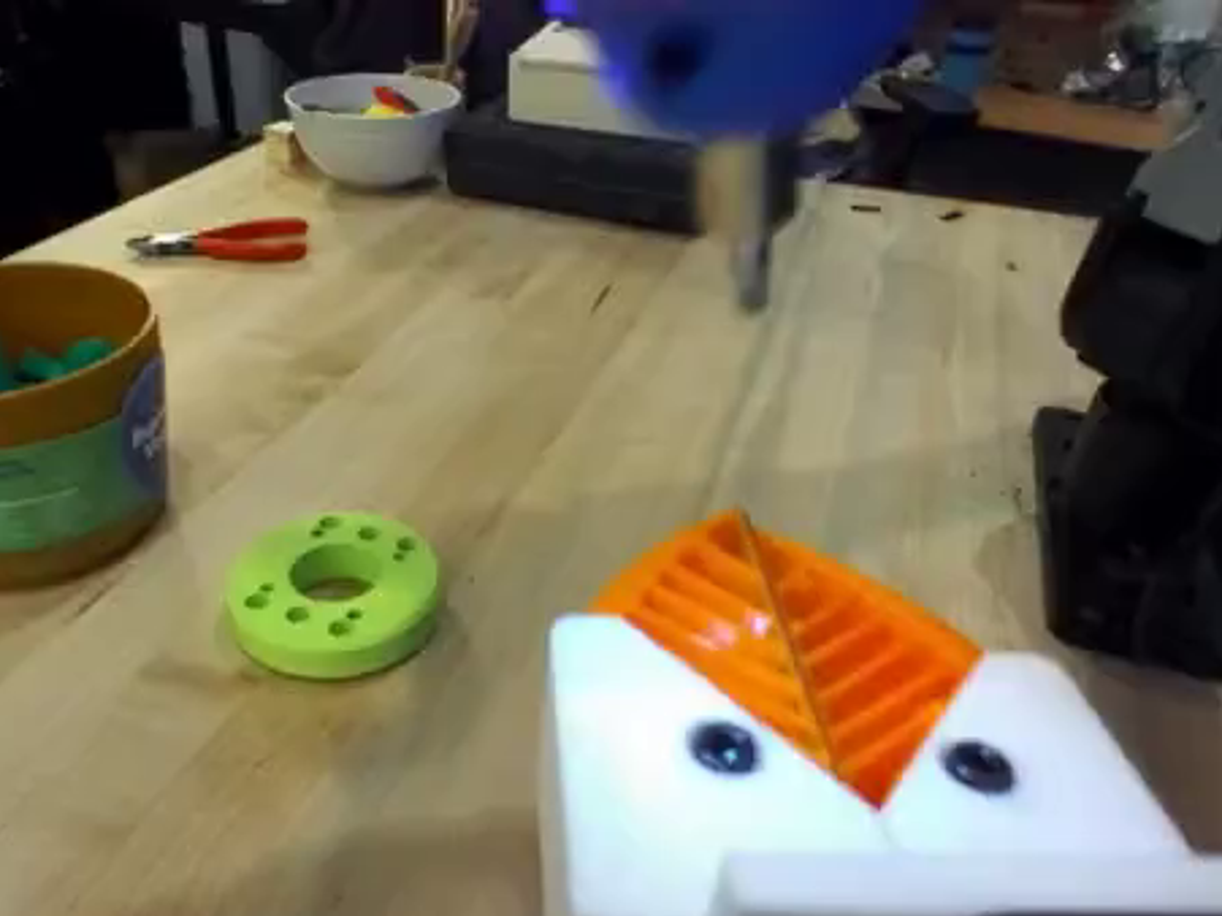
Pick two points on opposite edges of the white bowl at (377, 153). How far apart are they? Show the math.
True size: about 12.2 cm
Edges: (296, 131), (443, 131)
Apparent size = 443 - 296 = 147 px
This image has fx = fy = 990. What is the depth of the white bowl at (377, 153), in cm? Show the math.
Distance = focal length * true size / apparent size = 990 * 12.2 / 147 = 82.2 cm
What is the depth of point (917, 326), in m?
0.663
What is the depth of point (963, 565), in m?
0.458
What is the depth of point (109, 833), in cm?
32.9
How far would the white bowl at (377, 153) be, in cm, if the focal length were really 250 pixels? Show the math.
Distance = focal length * true size / apparent size = 250 * 12.2 / 147 = 20.7 cm
